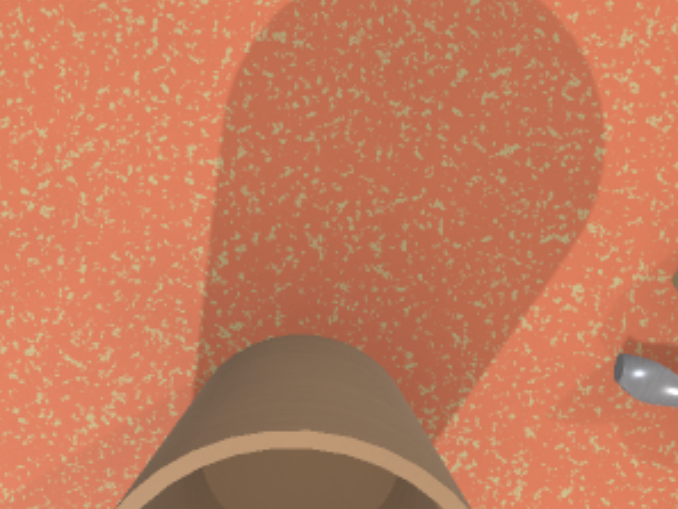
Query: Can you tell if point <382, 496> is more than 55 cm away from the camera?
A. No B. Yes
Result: A
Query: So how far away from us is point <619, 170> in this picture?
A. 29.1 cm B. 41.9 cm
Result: A
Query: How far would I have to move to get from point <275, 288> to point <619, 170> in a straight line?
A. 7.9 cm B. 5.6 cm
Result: A
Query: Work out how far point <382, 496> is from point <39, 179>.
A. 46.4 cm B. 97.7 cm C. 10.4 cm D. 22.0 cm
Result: C
